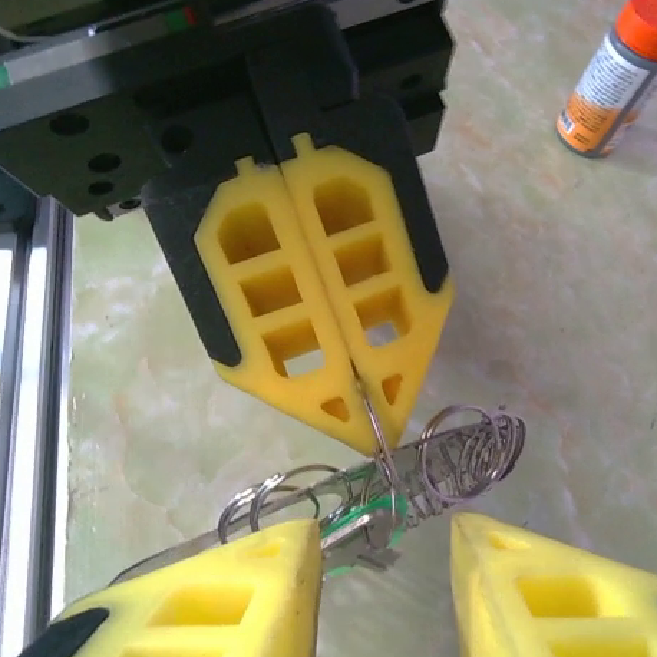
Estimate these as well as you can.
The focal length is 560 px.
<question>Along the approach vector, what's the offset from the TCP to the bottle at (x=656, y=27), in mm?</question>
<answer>334 mm</answer>
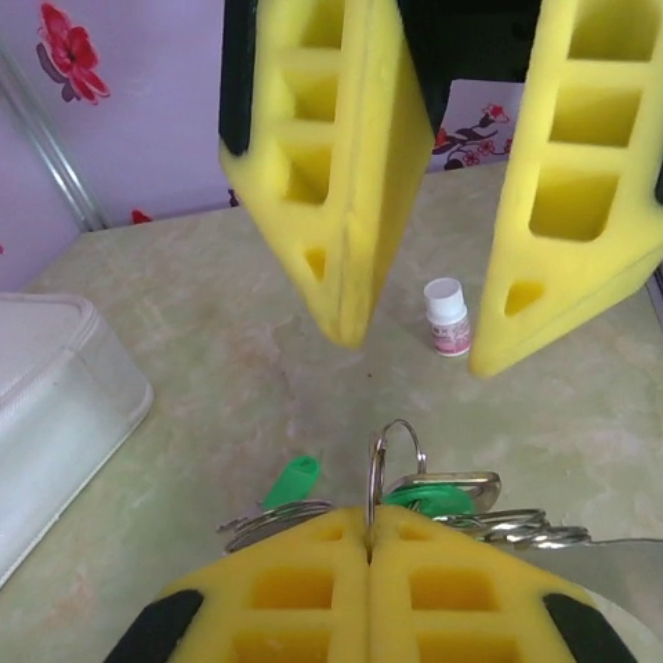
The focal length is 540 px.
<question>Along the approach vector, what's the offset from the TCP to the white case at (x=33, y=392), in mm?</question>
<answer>203 mm</answer>
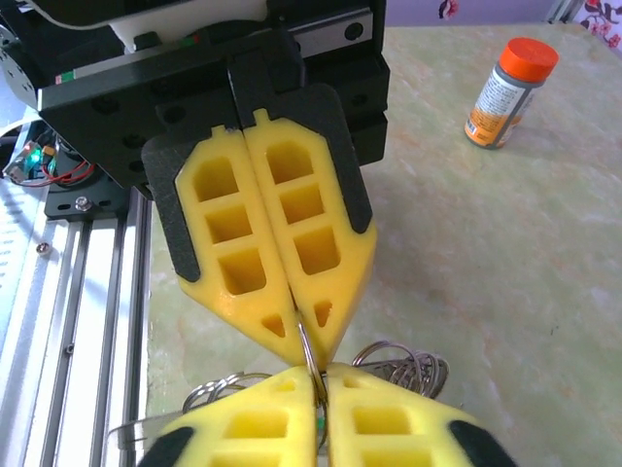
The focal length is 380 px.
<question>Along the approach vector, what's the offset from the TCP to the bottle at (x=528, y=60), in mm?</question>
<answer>328 mm</answer>
